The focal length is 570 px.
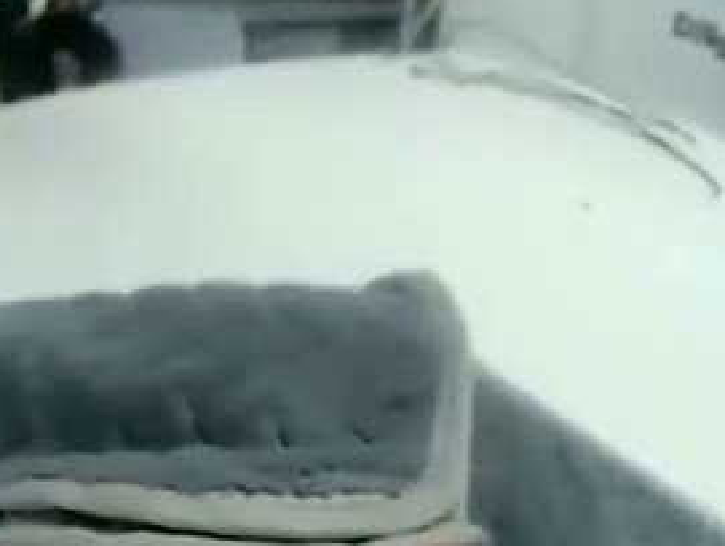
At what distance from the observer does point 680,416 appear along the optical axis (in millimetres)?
201

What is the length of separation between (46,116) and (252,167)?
0.240 meters

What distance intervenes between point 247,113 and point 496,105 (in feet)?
0.993

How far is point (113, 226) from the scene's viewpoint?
276mm

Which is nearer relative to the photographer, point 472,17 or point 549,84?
point 549,84

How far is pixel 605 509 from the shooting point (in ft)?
0.495

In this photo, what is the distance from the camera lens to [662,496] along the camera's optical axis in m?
0.159

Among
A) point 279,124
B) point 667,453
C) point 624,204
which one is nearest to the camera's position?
point 667,453

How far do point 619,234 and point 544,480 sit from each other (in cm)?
23.6

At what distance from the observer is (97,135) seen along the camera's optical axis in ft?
1.328

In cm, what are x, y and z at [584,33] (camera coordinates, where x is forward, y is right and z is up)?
(220.4, 102.5, 100.9)

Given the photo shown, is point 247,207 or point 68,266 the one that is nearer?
point 68,266

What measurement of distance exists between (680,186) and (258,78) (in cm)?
47.4

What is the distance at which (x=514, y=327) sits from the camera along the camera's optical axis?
242 mm

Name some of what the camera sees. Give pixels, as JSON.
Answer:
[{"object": "towel", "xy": [102, 408]}]

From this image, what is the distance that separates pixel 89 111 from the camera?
46.5 cm

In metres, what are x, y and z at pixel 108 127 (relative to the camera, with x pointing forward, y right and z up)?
(0.422, -0.204, 0.122)

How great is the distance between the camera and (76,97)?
50.5 cm
